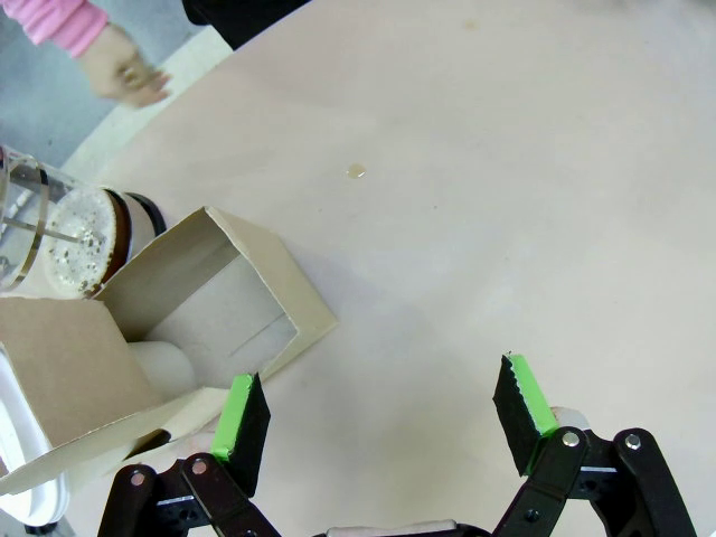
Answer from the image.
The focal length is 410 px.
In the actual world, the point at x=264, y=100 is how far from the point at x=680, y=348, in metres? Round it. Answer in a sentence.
From the point at x=264, y=100 to the point at x=680, y=348 it is 0.38 m.
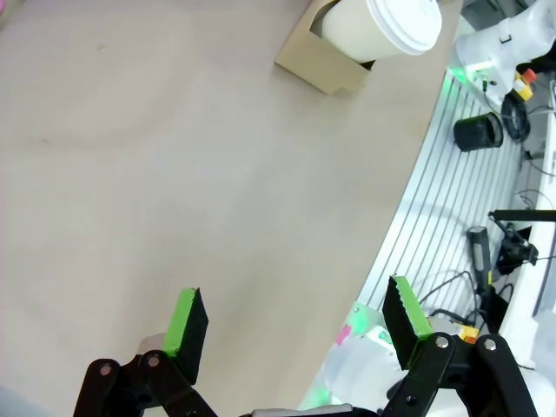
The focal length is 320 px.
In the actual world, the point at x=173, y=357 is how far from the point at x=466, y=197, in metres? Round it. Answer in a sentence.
From the point at x=173, y=357 to the point at x=466, y=197 it is 0.77 m.
